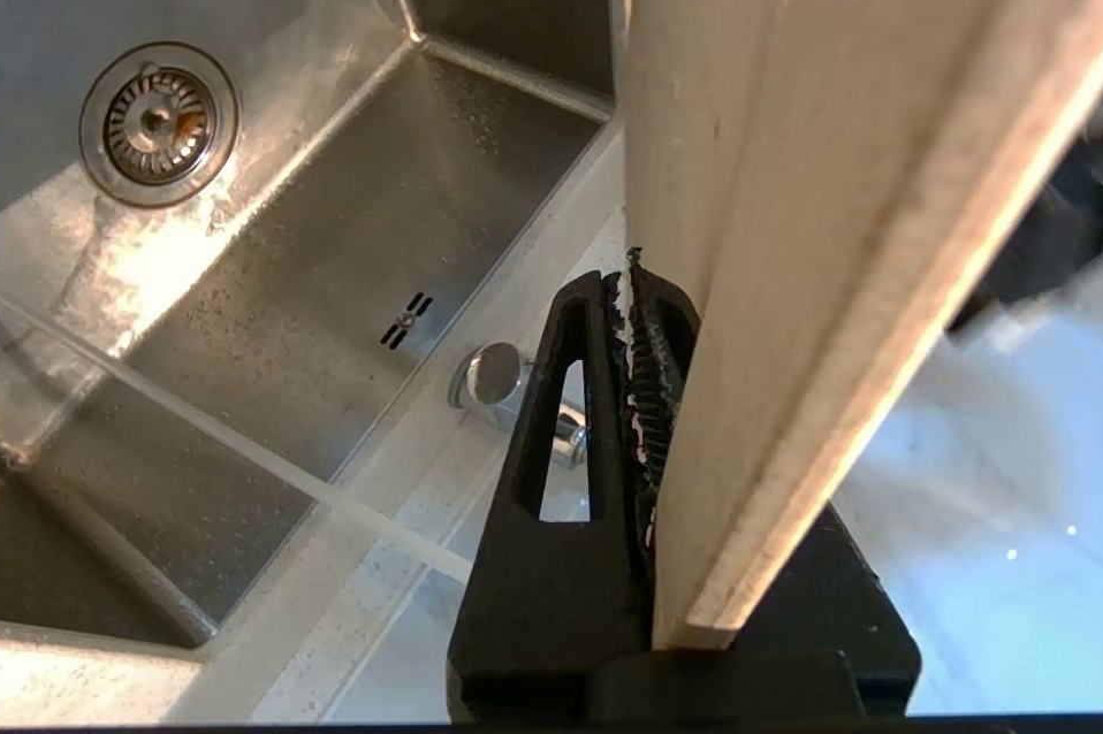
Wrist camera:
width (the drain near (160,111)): 11.0 cm
